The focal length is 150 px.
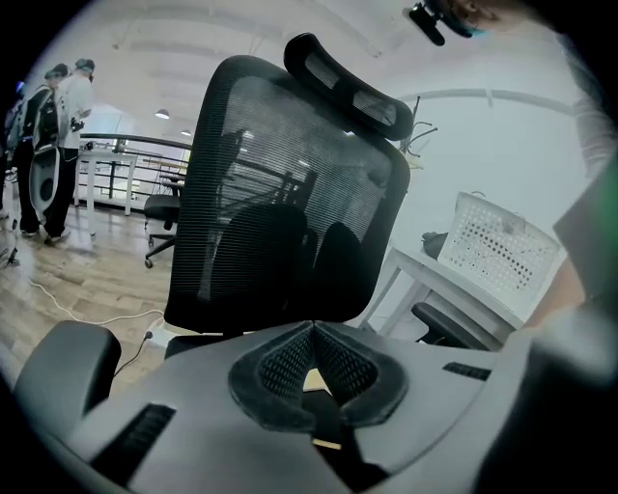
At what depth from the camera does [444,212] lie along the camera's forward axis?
0.738 meters

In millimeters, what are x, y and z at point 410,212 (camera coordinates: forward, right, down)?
(935, 695, -255)

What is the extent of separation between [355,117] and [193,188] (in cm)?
34.6

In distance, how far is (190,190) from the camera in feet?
0.586

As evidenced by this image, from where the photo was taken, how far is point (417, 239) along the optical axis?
87.4 cm

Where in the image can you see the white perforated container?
(498,251)

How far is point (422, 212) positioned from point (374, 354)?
1.113 m

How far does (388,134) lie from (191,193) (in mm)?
430

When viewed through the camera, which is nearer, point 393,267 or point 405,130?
point 405,130

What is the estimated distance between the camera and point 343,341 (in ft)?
0.254

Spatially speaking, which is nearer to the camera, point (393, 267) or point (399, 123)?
point (399, 123)

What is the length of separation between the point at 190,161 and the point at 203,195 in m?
0.060

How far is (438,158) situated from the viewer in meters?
0.765

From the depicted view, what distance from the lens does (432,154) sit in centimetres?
80.5

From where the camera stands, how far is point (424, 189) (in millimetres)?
859

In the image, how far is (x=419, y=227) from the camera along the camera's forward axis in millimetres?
873

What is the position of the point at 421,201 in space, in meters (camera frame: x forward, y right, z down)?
(0.873, 0.752, -0.330)
